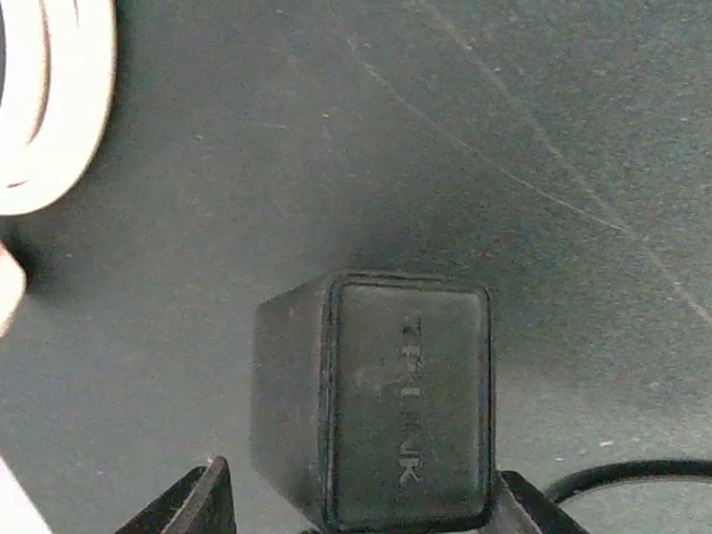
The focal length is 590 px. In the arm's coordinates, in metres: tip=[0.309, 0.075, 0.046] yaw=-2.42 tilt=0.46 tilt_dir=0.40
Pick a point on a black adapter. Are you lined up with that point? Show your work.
Black adapter: at (372, 411)
Where the gripper would land: (433, 398)
Offset right in the image ≈ 0.006 m, ignoring height (the point only appears left of the landing spot because of the viewpoint)
Offset up in the image ≈ 0.021 m, ignoring height (the point only appears below the landing spot because of the viewpoint)
Image right, in the arm's axes = (cos(yaw), sin(yaw)) = (cos(-2.42), sin(-2.42)) = (-0.751, -0.661)
Image up, in the arm's axes = (-sin(yaw), cos(yaw)) = (0.661, -0.751)
Move = offset right × image right + offset up × image up = 0.006 × (-0.751, -0.661) + 0.021 × (0.661, -0.751) = (0.009, -0.020) m
New position = tip + move = (0.309, 0.075) + (0.009, -0.020) = (0.318, 0.055) m
Length of the move = √(0.009² + (-0.020)²) = 0.022 m
Lined up (within 0.02 m)? 0.022 ≥ 0.02, so no
